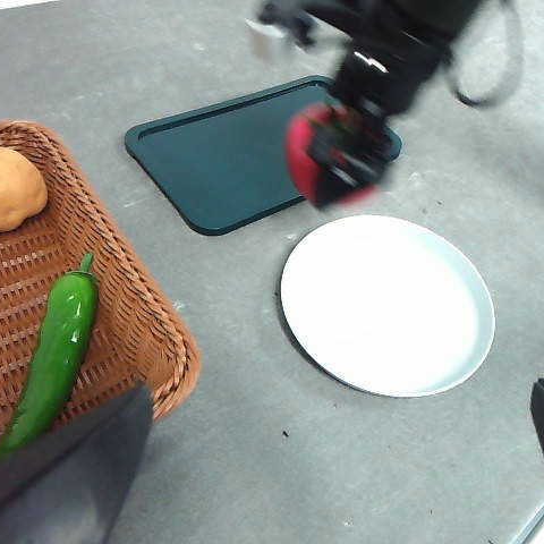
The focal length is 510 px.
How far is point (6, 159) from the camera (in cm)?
39.1
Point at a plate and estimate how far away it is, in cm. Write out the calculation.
Location: (387, 307)
Endpoints: (283, 272), (492, 342)
Span in pixels = sqrt((492 - 283)^2 + (342 - 272)^2) = 220 px
Real span: about 18.8 cm
Distance from the camera = focal length * real span / span in pixels = 510 * 18.8 / 220 = 43.6 cm
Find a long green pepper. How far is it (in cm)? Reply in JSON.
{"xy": [56, 353], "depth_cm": 33.7}
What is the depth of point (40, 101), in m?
0.542
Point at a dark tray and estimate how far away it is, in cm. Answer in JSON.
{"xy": [228, 159], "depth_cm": 53.3}
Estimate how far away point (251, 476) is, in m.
0.350
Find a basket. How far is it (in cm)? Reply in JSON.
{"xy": [121, 307], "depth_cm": 36.5}
